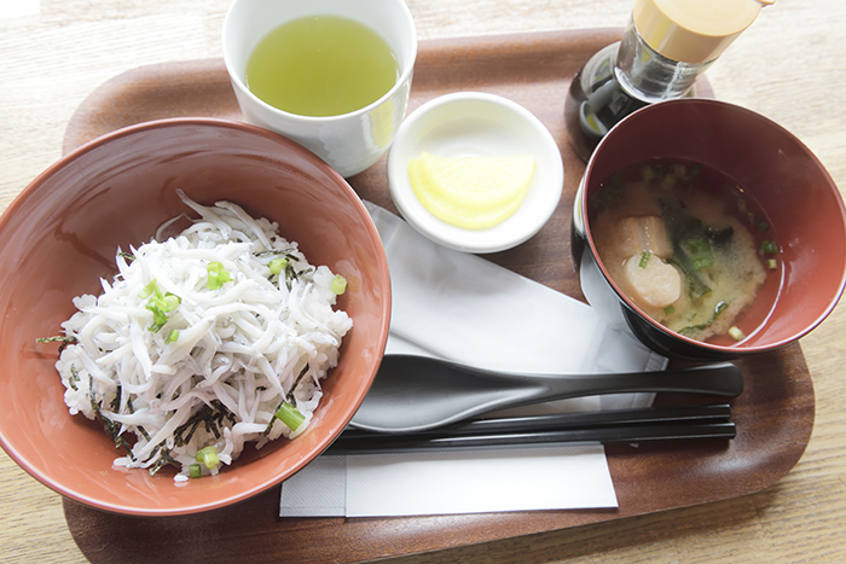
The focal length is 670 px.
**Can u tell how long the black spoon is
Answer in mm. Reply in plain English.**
The longest side of the black spoon is approximately 172 millimeters.

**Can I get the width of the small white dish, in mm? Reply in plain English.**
The span of the small white dish from edge to edge is 88 millimeters.

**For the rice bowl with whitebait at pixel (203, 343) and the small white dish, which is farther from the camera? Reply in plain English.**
Of the rice bowl with whitebait at pixel (203, 343) and the small white dish, the one sitting further away is the small white dish.

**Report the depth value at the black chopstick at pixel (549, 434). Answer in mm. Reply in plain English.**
From the viewpoint of this photo, the black chopstick at pixel (549, 434) is 307 millimeters away.

